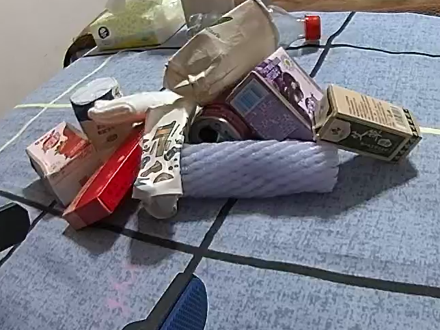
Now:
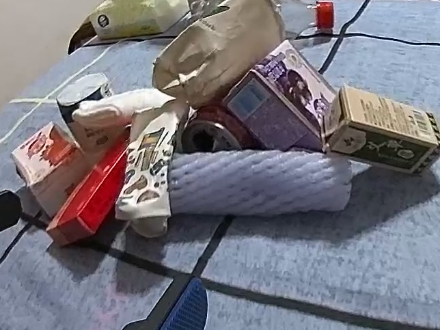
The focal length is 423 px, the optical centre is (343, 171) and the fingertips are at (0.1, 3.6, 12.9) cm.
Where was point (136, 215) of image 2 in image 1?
[152, 194]
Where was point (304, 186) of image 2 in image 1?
[297, 170]
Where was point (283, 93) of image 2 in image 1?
[279, 92]
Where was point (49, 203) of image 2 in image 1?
[64, 192]
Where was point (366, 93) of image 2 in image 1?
[350, 91]
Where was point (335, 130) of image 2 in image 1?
[323, 123]
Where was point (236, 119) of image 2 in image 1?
[238, 115]
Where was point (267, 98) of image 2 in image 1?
[265, 96]
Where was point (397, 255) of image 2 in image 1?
[379, 227]
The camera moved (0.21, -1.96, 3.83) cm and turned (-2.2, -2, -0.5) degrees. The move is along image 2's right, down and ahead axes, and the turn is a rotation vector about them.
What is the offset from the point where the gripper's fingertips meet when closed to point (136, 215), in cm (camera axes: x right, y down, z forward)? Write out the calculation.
Match in image 1: (152, 194)
Lens distortion: too large to triangulate
Depth ≈ 20.0 cm
Right of the camera ≈ -10.8 cm
Down from the camera ≈ 2.3 cm
Offset = (right, down, depth) - fingertips = (-10.8, 2.3, 20.0) - (0.1, 3.6, 12.9) = (-10.9, -1.3, 7.1) cm
Would the fingertips close on that exact spot? no
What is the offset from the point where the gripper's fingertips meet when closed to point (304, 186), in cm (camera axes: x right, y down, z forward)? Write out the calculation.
Match in image 1: (297, 170)
Lens distortion: small
Without the rotation = (297, 170) rotated by (2.2, 2, 0.5) degrees = (312, 153)
Shift in y = 153 - 186 = -33 px
Pixels from centre = 153 - 171 = -18 px
Depth = (focal length · move down - pixels from centre · move ahead) / shift = (423 · (-1.96) - (-18) · 3.83) / (-33) = (-829.08 - (-68.94)) / (-33) = -760.14 / (-33) = 23.0 cm
Right of the camera = (x - centre x) · depth / focal length = (304 - 343) · 23.0 / 423 = -2.1 cm
Down from the camera = (y - centre y) · depth / focal length = (186 - 171) · 23.0 / 423 = 0.8 cm
Offset = (right, down, depth) - fingertips = (-2.1, 0.8, 23.0) - (0.1, 3.6, 12.9) = (-2.2, -2.8, 10.1) cm
Would the fingertips close on that exact spot? no
